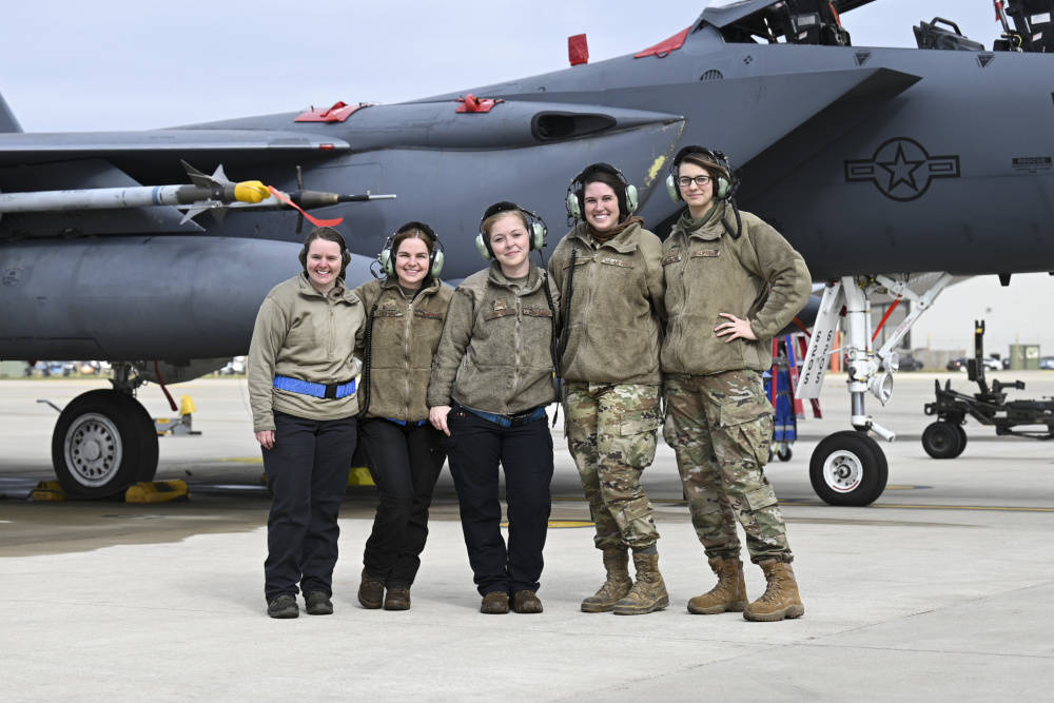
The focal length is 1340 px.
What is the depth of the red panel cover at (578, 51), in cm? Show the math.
Opposite edges: (576, 34), (580, 65)
True size ≈ 28.6 cm
Size in the image = √((580 − 576)² + (65 − 34)²) = 31 px
Distance = focal length × true size / size in the image = 1340 × 28.6 / 31 = 1236.3 cm
